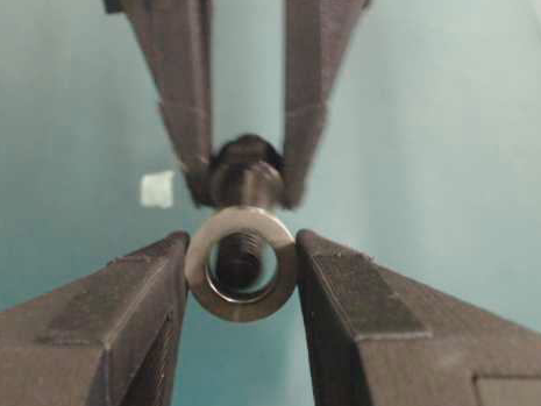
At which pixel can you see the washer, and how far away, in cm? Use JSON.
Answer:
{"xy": [242, 264], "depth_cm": 15.8}

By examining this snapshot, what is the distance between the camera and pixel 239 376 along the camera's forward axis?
0.228m

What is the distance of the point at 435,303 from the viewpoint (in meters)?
0.100

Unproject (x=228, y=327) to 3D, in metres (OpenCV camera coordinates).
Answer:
(-0.013, 0.040, 0.237)

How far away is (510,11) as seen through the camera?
346 mm

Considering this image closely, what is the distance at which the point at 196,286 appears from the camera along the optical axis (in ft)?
0.518

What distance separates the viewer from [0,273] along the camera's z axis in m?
0.238

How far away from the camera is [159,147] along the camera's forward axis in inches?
10.84

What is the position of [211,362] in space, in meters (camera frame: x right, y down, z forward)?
(-0.018, 0.050, 0.230)

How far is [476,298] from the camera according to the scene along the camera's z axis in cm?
25.5

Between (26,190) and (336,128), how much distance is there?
119mm

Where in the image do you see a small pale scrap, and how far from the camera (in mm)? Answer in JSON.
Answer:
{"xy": [156, 189], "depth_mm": 264}

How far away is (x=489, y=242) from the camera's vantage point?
0.882 ft

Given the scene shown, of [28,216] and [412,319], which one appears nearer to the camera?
[412,319]

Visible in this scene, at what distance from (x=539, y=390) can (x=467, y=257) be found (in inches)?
7.65

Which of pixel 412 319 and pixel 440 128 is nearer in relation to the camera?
pixel 412 319

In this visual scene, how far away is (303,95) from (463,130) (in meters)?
0.153

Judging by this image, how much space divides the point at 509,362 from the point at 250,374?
0.518ft
